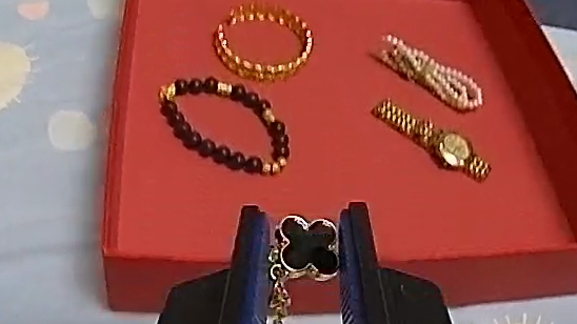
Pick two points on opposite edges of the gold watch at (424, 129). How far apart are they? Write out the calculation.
Physical span ≈ 7.2 cm
Opposite edges: (385, 100), (486, 176)
Span in pixels = √((486 - 385)² + (176 - 100)²) = 126 px
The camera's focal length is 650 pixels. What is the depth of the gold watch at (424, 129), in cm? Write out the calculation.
Depth = focal length · physical span / span in pixels = 650 · 7.2 / 126 = 37.1 cm
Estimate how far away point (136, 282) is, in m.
0.229
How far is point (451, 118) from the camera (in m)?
0.376
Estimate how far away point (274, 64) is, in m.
0.377
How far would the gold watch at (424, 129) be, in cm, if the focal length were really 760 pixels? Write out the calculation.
Depth = focal length · physical span / span in pixels = 760 · 7.2 / 126 = 43.4 cm
